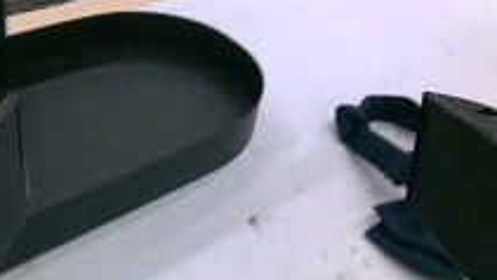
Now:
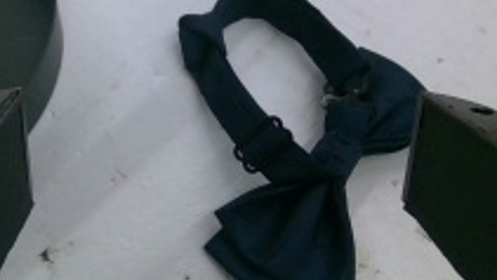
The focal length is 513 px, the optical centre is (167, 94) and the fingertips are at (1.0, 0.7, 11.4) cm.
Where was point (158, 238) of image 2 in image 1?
[331, 224]
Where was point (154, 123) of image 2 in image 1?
[321, 165]
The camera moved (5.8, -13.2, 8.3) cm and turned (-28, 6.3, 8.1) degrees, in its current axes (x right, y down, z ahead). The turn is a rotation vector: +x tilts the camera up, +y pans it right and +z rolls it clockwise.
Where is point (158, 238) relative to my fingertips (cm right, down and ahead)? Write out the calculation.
In image 1: (331, 224)
Lens distortion: small
With the camera's turn undone = (331, 224) rotated by (28, -6.3, -8.1) degrees = (269, -52)
Shift in y = -52 - 238 = -290 px
Pixels from centre = -52 - 94 = -146 px
Depth = (focal length × move down - pixels from centre × move ahead) / shift = (513 × (-13.2) - (-146) × 8.3) / (-290) = (-6771.6 - (-1211.8)) / (-290) = -5559.8 / (-290) = 19.2 cm
Right of the camera = (x - centre x) × depth / focal length = (158 - 167) × 19.2 / 513 = -0.3 cm
Down from the camera = (y - centre y) × depth / focal length = (238 - 94) × 19.2 / 513 = 5.4 cm
From the fingertips = (right, down, depth) - fingertips = (-0.3, 5.4, 19.2) - (1.0, 0.7, 11.4) = (-1.3, 4.7, 7.8) cm
Between the fingers? no
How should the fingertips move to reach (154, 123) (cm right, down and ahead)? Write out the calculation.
In image 1: (321, 165)
Lens distortion: small
With the camera's turn undone = (321, 165) rotated by (28, -6.3, -8.1) degrees = (258, -112)
Shift in y = -112 - 123 = -235 px
Pixels from centre = -112 - 94 = -206 px
Depth = (focal length × move down - pixels from centre × move ahead) / shift = (513 × (-13.2) - (-206) × 8.3) / (-235) = (-6771.6 - (-1709.8)) / (-235) = -5061.8 / (-235) = 21.5 cm
Right of the camera = (x - centre x) × depth / focal length = (154 - 167) × 21.5 / 513 = -0.5 cm
Down from the camera = (y - centre y) × depth / focal length = (123 - 94) × 21.5 / 513 = 1.2 cm
From the fingertips = (right, down, depth) - fingertips = (-0.5, 1.2, 21.5) - (1.0, 0.7, 11.4) = (-1.5, 0.5, 10.1) cm
Between the fingers? no
